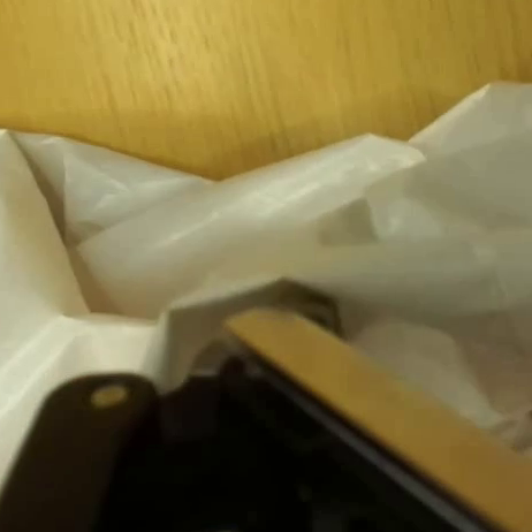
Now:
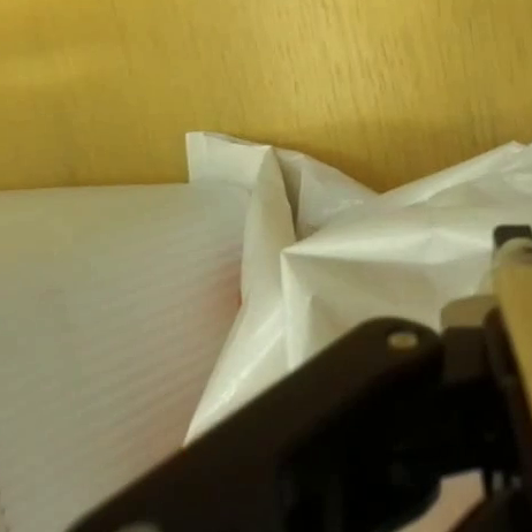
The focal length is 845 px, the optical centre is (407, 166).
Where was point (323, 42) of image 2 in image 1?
out of view
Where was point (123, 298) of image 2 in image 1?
out of view
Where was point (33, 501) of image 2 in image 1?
out of view
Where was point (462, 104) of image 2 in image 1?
[234, 59]
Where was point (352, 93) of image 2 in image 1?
[97, 55]
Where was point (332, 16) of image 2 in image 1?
out of view
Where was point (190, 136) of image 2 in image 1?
out of view
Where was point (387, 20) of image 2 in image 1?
out of view
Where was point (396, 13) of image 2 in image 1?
out of view
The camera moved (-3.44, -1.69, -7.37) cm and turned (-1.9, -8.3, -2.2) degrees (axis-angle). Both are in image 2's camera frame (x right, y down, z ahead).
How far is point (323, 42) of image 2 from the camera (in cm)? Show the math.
In image 1: out of view, so can't triangulate
Depth: about 35.3 cm
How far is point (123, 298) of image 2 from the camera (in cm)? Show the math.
In image 1: out of view, so can't triangulate
Depth: about 30.6 cm
